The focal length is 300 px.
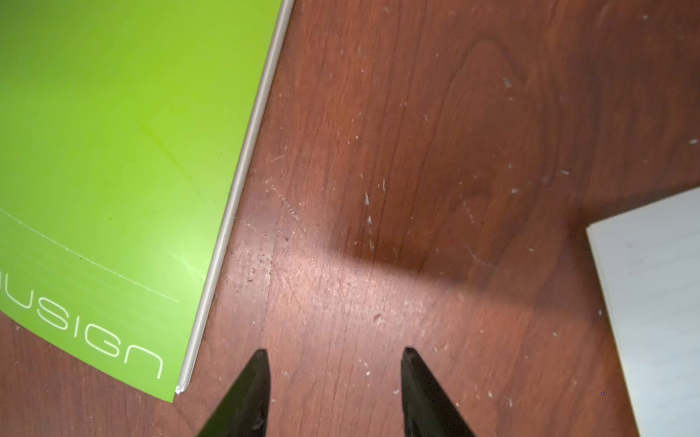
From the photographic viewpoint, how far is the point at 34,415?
0.195 meters

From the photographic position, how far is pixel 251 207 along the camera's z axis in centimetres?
13.6

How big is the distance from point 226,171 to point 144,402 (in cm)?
14.0

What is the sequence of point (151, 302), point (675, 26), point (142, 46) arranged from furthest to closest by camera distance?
point (151, 302)
point (142, 46)
point (675, 26)

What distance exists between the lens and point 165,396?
17.2 cm

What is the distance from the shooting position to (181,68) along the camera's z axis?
12.4 centimetres

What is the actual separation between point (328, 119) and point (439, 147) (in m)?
0.045

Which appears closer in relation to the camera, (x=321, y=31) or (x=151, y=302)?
(x=321, y=31)

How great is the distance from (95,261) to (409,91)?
0.573 ft

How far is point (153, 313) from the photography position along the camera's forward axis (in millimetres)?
159

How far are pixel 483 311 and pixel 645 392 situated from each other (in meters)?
0.067

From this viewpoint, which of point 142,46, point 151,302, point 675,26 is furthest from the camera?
point 151,302

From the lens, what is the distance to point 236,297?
0.487 ft

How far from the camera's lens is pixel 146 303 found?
0.518 ft

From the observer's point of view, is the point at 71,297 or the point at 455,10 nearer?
the point at 455,10

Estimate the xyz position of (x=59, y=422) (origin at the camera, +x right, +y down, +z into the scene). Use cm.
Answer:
(-18.3, 11.9, 19.3)

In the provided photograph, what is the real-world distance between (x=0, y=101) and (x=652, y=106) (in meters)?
0.278

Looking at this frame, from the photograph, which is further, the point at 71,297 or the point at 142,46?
the point at 71,297

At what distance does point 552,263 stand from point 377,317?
0.073 m

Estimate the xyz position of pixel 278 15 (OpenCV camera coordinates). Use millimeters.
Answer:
(-28, -74, 113)

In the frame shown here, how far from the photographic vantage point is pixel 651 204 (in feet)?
0.359

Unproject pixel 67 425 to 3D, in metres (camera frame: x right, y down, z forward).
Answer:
(-0.177, 0.120, 0.192)

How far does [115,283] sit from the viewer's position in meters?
0.158
